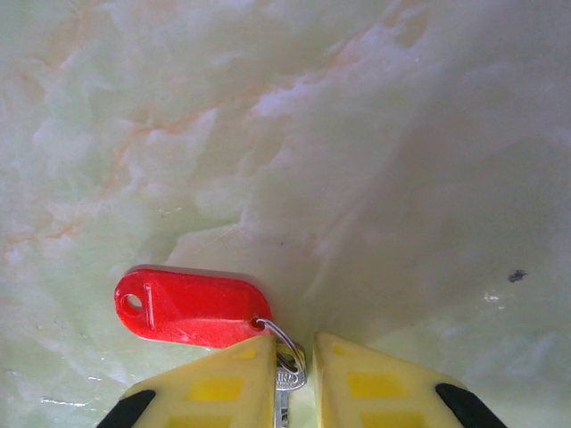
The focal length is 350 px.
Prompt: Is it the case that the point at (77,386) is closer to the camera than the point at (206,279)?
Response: No.

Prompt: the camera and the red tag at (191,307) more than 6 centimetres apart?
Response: Yes.

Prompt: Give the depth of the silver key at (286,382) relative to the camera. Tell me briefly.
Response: It's about 9.8 centimetres away.

